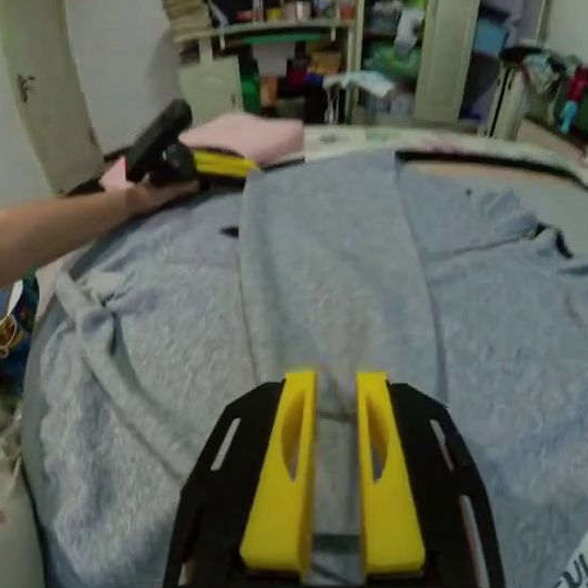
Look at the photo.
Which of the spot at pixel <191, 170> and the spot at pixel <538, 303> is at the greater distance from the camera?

the spot at pixel <191, 170>

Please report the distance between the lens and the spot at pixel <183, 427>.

0.31 meters

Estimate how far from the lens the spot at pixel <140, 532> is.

0.23 meters

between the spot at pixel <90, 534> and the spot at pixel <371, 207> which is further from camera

the spot at pixel <371, 207>

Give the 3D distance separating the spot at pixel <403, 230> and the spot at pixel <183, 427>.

0.47 meters

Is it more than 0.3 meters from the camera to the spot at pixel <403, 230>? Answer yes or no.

yes

